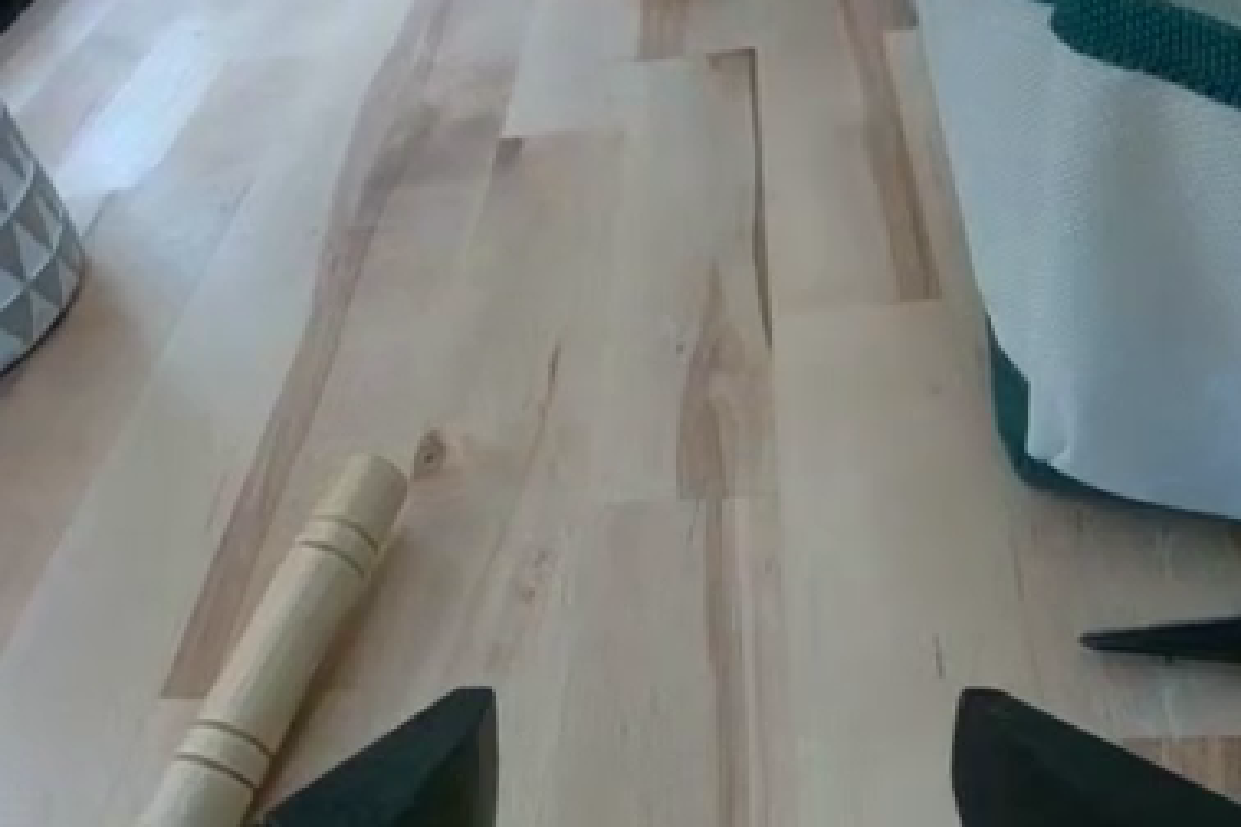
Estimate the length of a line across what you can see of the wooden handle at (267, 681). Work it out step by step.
Actual size ≈ 1.6 cm
Edge pixels: (226, 659), (301, 700)
Apparent size = √((301 - 226)² + (700 - 659)²) = 85 px
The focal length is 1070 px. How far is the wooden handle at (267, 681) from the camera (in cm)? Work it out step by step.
Distance from the camera = focal length × actual size / apparent size = 1070 × 1.6 / 85 = 20.1 cm
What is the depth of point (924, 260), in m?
0.28
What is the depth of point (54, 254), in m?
0.32
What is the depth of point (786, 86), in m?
0.35
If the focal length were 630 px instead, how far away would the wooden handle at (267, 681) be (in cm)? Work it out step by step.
Distance from the camera = focal length × actual size / apparent size = 630 × 1.6 / 85 = 11.9 cm
